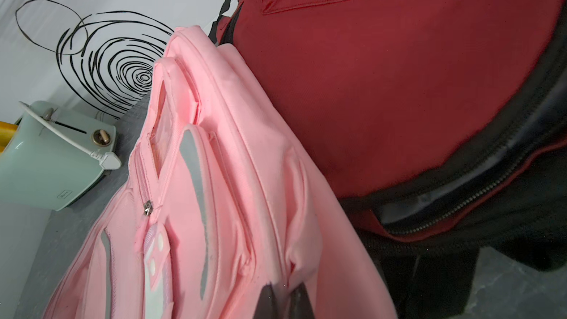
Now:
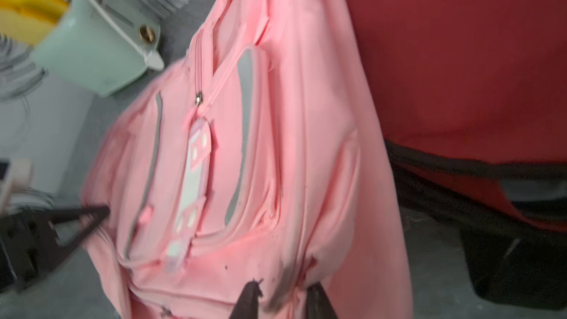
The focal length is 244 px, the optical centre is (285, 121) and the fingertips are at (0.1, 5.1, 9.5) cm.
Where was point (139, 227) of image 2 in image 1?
out of view
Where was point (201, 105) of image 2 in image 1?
[152, 213]
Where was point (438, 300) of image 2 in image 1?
out of view
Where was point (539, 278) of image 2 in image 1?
[440, 287]
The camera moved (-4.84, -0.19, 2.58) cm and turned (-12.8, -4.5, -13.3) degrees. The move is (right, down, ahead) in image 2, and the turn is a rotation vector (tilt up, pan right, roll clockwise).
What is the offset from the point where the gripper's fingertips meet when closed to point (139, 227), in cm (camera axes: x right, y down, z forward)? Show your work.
In image 1: out of view, so can't triangulate
Estimated depth ≈ 27.4 cm
Right of the camera ≈ -16.5 cm
Down from the camera ≈ 11.1 cm
Offset = (right, down, depth) - fingertips = (-16.5, 11.1, 27.4) - (0.1, 5.1, 9.5) = (-16.6, 6.0, 17.9) cm
Would closing now pinch that exact spot? no
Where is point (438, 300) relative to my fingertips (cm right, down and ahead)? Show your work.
In image 1: out of view, so can't triangulate
Estimated depth ≈ 17.1 cm
Right of the camera ≈ 10.8 cm
Down from the camera ≈ 11.7 cm
Offset = (right, down, depth) - fingertips = (10.8, 11.7, 17.1) - (0.1, 5.1, 9.5) = (10.7, 6.6, 7.6) cm
Would closing now pinch that exact spot? no
